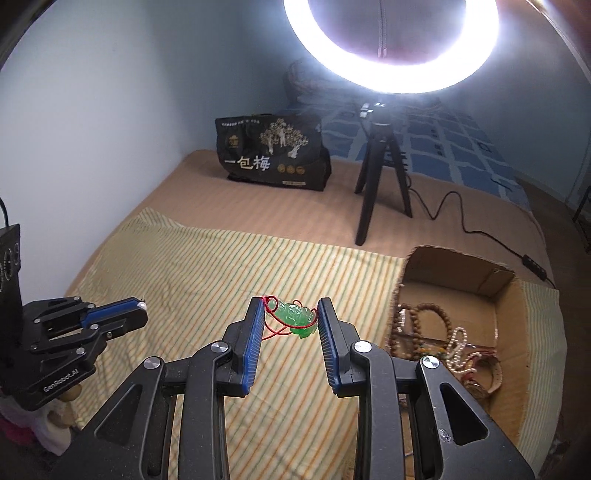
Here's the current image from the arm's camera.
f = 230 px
The photo places the spot at (x=304, y=385) at a depth of 20.3 cm.
The distance between the lens and the spot at (x=191, y=205) is 45.0 cm.
The spot at (x=121, y=149) lies at a distance from the spot at (x=265, y=165) of about 37.8 cm.
In camera coordinates, the spot at (x=121, y=149) has a depth of 40.8 cm.
Checking the spot at (x=284, y=287) against the spot at (x=144, y=243), the farther from the camera turns out to be the spot at (x=144, y=243).
The spot at (x=265, y=165) lies at roughly 42.5 cm from the camera.
The depth of the spot at (x=118, y=132) is 38.3 cm.
